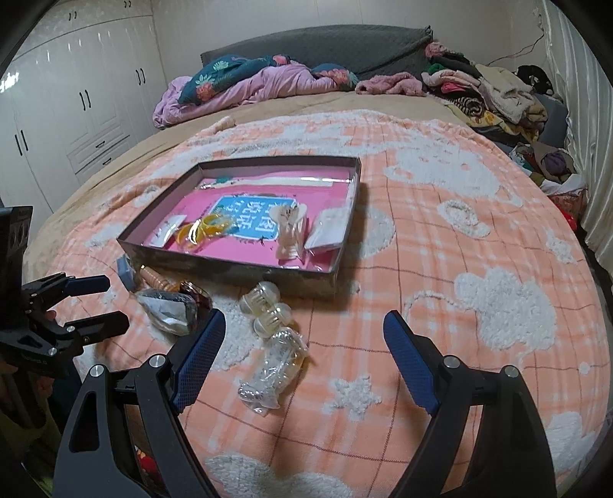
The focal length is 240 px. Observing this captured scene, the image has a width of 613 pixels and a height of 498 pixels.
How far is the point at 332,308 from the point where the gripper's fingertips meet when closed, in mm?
75

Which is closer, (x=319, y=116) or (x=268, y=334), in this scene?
(x=268, y=334)

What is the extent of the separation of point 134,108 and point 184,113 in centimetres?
125.7

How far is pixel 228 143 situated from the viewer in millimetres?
591

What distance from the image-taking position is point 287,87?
4.013 feet

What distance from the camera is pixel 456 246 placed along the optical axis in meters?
0.221

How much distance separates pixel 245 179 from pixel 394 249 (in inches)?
11.11

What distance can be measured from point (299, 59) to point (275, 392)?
2.197 meters

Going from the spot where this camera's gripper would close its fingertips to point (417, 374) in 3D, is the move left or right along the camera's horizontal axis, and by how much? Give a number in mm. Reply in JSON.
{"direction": "right", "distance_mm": 43}

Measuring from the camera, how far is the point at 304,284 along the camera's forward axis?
0.633ft

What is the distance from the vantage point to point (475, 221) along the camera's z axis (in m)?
0.247

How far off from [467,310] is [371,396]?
11.4 centimetres

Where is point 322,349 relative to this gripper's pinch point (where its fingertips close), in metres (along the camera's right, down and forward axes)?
(0.013, 0.041, 0.045)

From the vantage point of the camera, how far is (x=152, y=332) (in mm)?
200

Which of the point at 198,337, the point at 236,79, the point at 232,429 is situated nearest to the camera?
the point at 198,337

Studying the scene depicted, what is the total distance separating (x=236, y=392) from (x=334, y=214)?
19.8cm

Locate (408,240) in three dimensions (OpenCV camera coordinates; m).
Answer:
(0.111, -0.012, 0.233)

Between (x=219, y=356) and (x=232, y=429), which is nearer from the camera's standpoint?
(x=232, y=429)

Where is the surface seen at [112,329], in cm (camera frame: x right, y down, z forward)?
(-13.8, 5.6, 11.9)

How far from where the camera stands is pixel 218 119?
1074mm

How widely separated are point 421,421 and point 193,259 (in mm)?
241

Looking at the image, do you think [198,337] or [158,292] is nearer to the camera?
[198,337]

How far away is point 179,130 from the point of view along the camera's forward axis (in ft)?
3.517

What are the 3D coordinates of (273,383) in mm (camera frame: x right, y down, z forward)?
(-22, 92, 146)

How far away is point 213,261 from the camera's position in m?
0.203

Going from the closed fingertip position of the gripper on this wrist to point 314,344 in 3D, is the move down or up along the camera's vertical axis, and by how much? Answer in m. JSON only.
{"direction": "down", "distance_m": 0.038}

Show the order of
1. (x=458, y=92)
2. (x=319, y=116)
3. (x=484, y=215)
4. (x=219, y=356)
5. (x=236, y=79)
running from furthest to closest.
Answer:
(x=236, y=79) > (x=458, y=92) > (x=319, y=116) > (x=484, y=215) > (x=219, y=356)
